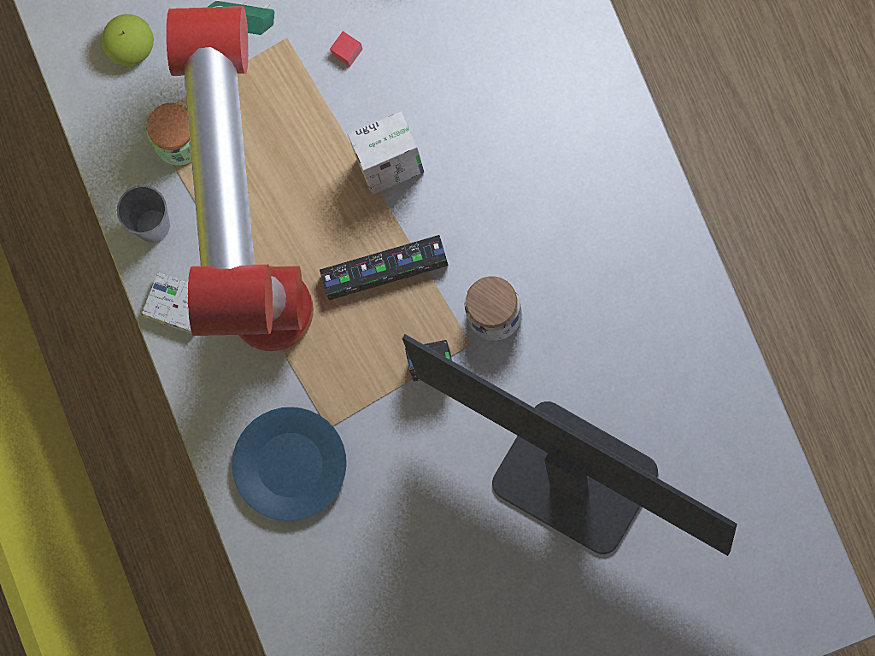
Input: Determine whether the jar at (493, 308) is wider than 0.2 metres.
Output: No.
